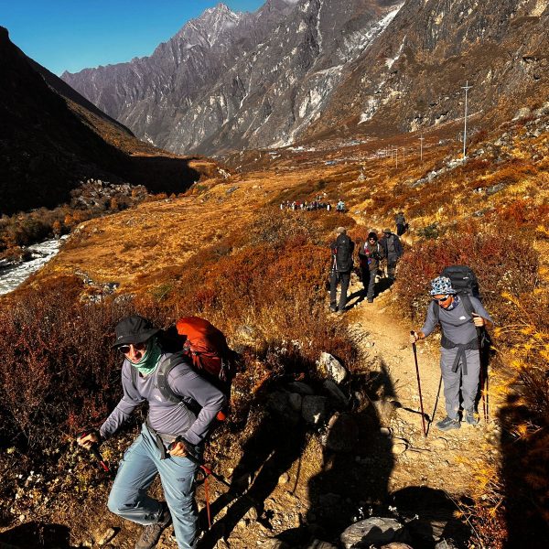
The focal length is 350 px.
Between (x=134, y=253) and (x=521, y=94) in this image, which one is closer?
(x=134, y=253)

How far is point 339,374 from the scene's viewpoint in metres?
5.48

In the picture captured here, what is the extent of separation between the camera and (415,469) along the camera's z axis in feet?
13.6

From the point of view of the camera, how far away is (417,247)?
1028 cm

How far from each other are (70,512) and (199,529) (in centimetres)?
124

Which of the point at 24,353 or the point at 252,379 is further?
the point at 252,379

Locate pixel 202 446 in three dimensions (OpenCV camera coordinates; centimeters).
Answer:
(-59, 140, 289)

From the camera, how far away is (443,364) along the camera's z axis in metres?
4.75

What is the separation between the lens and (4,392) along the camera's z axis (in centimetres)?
375

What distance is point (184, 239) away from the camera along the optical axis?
84.2 ft

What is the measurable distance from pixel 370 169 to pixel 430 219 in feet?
95.9

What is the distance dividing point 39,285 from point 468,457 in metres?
21.5

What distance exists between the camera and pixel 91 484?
142 inches

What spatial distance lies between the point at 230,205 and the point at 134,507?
3889 centimetres

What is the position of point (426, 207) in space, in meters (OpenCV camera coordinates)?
(7.18, -3.17, 16.70)

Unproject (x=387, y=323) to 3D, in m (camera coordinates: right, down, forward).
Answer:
(2.58, 1.12, 8.10)

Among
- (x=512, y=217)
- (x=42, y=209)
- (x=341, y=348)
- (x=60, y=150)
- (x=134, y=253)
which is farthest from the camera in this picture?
(x=60, y=150)

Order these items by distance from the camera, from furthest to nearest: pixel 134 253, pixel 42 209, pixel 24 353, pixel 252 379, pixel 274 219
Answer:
pixel 42 209 > pixel 134 253 > pixel 274 219 > pixel 252 379 > pixel 24 353

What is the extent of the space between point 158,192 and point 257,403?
73.8 m

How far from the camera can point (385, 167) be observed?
40.9m

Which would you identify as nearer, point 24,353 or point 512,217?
point 24,353

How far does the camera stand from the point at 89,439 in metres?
2.96

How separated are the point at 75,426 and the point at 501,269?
7.53 meters
